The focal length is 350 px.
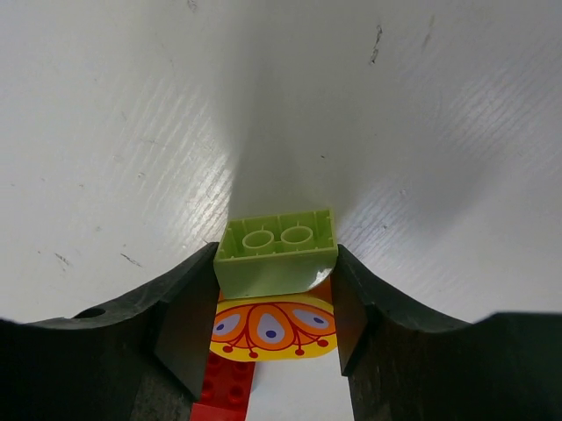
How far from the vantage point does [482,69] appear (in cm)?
12.0

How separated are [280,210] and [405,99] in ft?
0.221

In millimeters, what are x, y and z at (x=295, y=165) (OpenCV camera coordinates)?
(3, -18, 142)

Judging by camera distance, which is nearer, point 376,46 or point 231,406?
point 376,46

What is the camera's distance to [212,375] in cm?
9.1

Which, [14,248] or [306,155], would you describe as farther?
[14,248]

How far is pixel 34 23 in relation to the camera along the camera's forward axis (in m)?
0.122

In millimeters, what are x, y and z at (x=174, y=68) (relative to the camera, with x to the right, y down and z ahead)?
(-42, -51, 126)

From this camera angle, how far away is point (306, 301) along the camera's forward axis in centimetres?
12.7

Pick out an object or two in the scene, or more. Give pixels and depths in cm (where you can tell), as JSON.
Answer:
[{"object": "lime green brick", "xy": [277, 250], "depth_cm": 13.1}, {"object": "red brick", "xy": [224, 390]}]

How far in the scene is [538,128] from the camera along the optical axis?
0.128 m

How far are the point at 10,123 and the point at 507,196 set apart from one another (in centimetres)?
20.8

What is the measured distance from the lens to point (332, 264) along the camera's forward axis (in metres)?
0.124

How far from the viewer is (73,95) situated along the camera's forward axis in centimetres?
13.3

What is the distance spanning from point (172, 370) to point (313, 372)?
16.3 cm

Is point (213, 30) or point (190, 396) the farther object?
point (213, 30)

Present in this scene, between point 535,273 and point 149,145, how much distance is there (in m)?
0.183

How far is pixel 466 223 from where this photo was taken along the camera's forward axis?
0.150m
